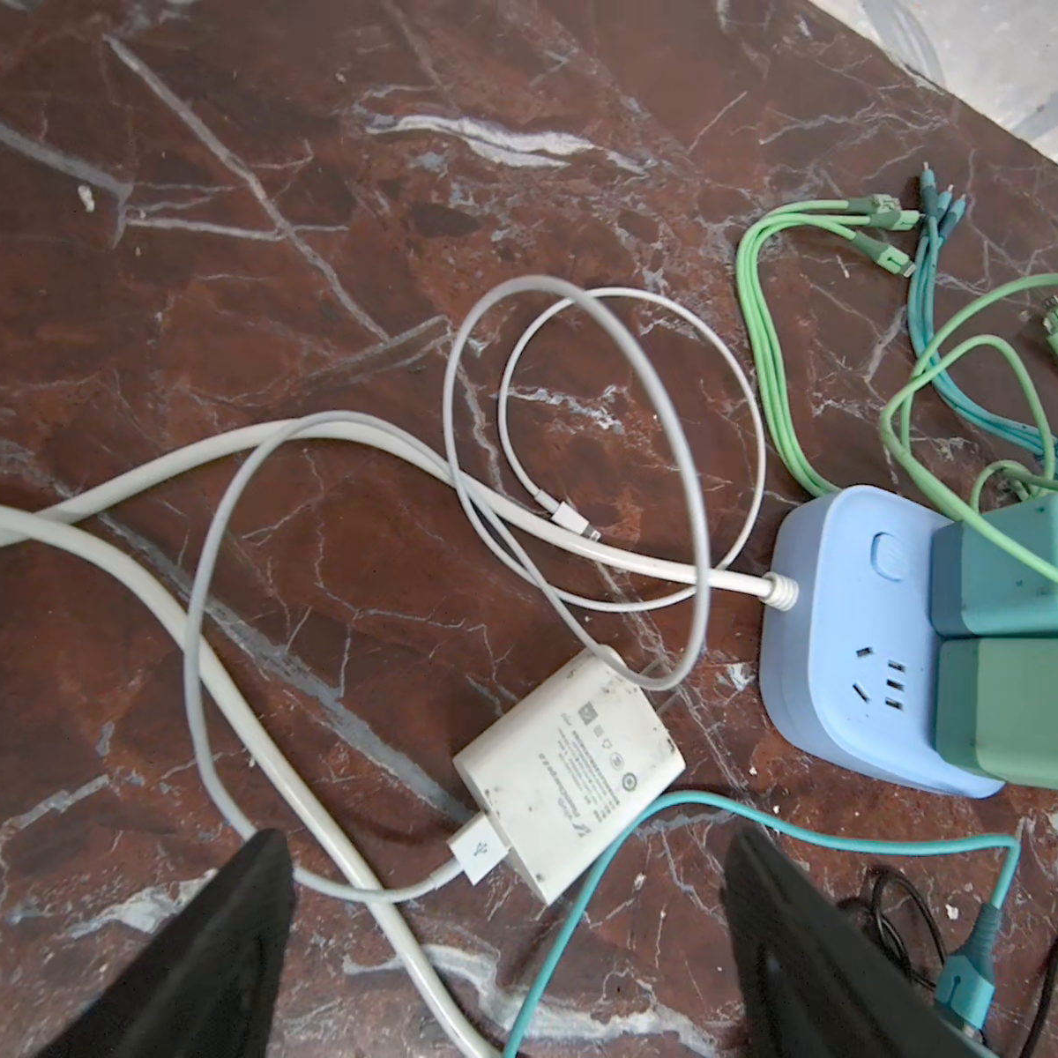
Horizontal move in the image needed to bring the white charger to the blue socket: right.
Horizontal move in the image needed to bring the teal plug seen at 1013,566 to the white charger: left.
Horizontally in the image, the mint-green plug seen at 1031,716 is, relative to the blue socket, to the right.
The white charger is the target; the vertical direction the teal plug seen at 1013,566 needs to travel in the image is down.
